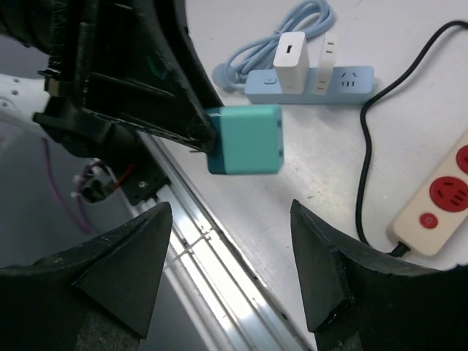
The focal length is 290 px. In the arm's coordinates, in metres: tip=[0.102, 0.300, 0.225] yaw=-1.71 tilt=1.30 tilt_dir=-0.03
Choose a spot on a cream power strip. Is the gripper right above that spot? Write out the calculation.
Cream power strip: at (409, 228)
Going straight down, the gripper lands at: (303, 259)
Gap right in the picture ≈ 0.112 m
Gap up in the picture ≈ 0.021 m
Picture right, in the arm's axes = (cos(yaw), sin(yaw)) = (cos(-1.71), sin(-1.71)) = (-0.139, -0.990)
Picture up, in the arm's axes = (-sin(yaw), cos(yaw)) = (0.990, -0.139)
Move = gap right × picture right + gap up × picture up = 0.112 × (-0.139, -0.990) + 0.021 × (0.990, -0.139) = (0.005, -0.114) m
New position = tip + move = (0.102, 0.300) + (0.005, -0.114) = (0.107, 0.186) m
Length of the move = √(0.005² + (-0.114)²) = 0.114 m
Lined up (within 0.02 m)? 0.114 ≥ 0.02, so no
